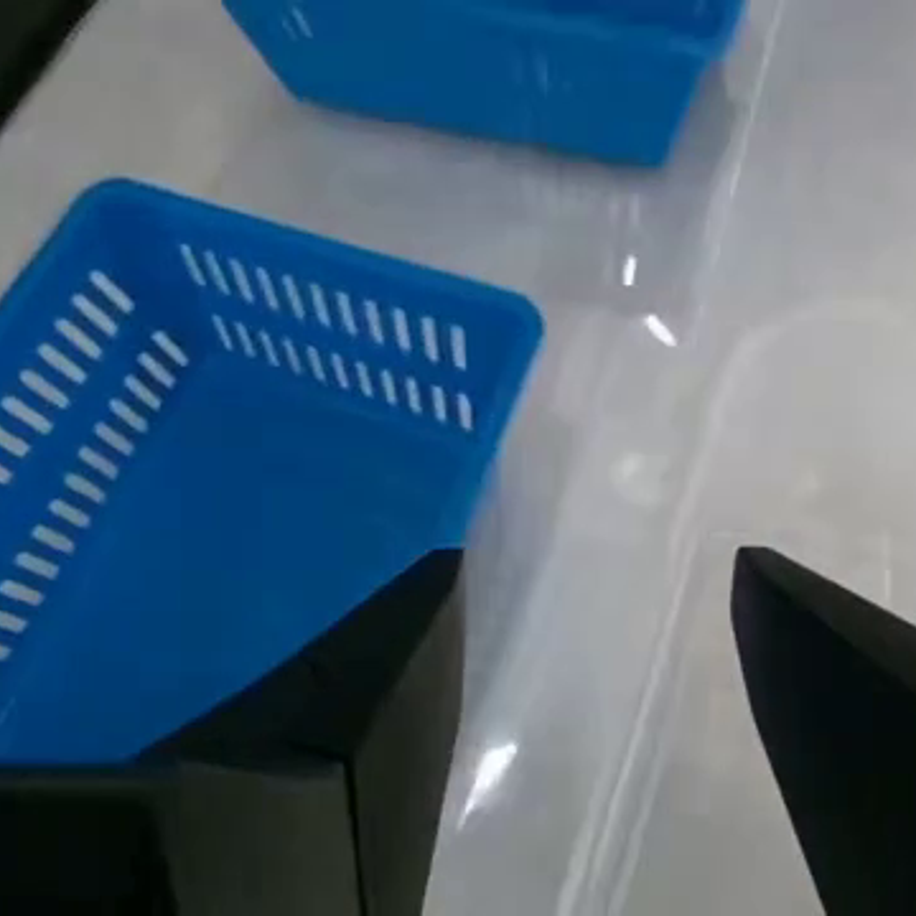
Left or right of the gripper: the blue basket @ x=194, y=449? left
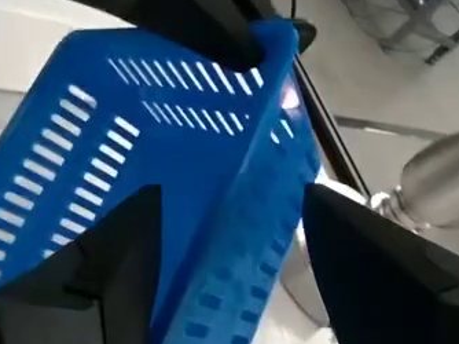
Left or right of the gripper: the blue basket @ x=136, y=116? left
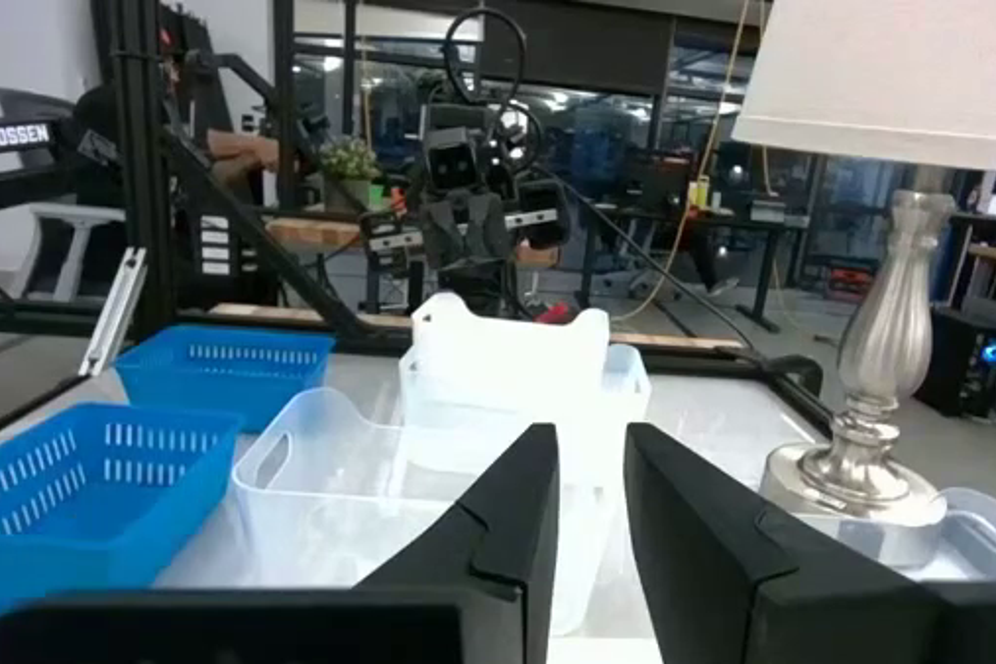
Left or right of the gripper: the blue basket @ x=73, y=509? left
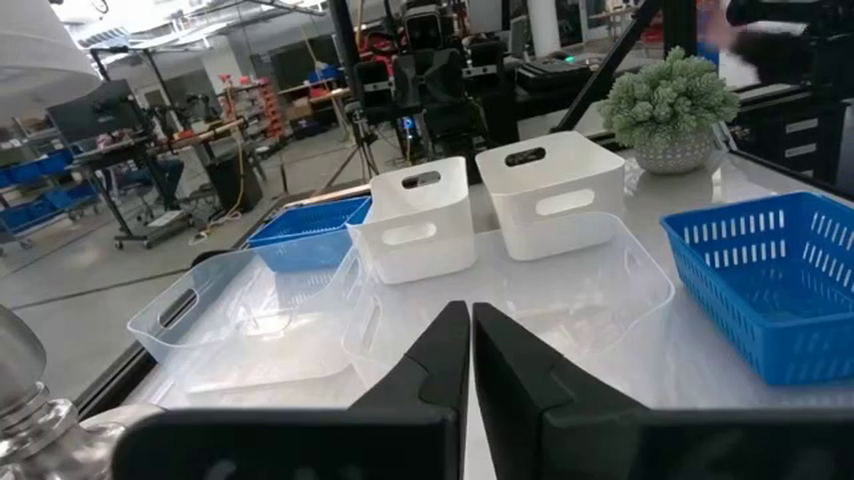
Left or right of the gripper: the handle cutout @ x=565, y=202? right
